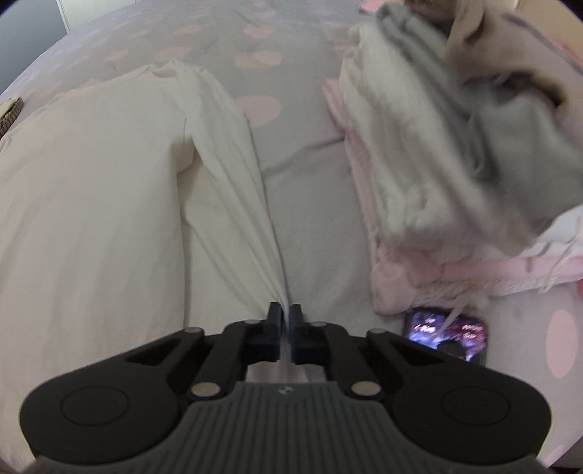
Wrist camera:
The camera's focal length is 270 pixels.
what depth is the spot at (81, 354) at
5.9 in
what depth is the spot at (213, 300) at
6.9 in
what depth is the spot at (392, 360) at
2.6 in
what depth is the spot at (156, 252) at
7.5 in
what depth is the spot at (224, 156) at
8.2 in
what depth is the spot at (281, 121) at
10.3 in
